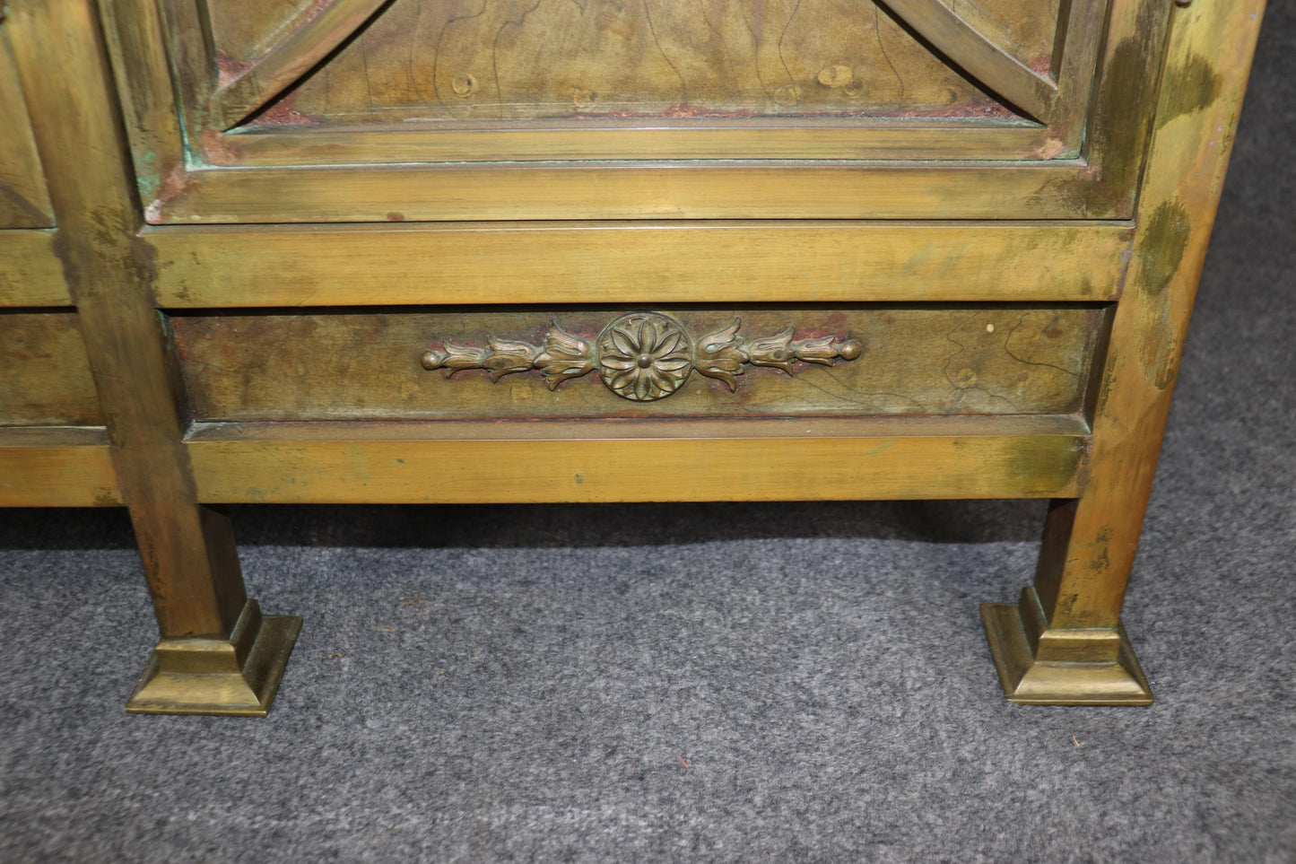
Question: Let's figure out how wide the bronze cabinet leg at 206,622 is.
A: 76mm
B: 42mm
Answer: A

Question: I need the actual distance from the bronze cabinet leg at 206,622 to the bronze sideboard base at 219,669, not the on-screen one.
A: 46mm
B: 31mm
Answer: B

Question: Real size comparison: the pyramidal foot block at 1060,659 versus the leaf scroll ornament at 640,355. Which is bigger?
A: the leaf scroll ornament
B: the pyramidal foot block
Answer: A

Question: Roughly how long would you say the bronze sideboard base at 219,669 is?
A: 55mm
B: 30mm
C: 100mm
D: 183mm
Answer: C

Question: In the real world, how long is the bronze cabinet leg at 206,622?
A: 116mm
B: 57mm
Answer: A

